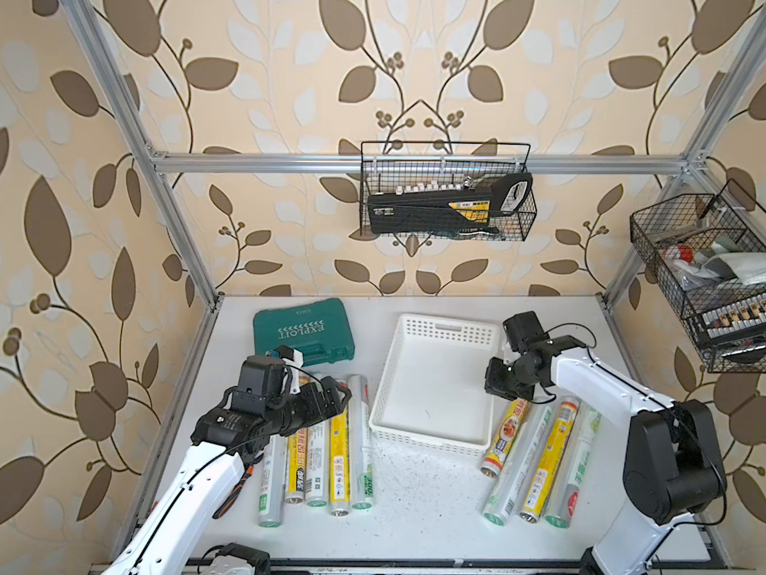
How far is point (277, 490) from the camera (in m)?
0.85
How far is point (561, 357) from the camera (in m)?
0.65
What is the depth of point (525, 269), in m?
1.19
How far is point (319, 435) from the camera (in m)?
0.91
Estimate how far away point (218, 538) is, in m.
0.84
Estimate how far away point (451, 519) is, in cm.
84.4
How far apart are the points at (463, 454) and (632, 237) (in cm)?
59.4
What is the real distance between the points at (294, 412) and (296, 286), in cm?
64.0
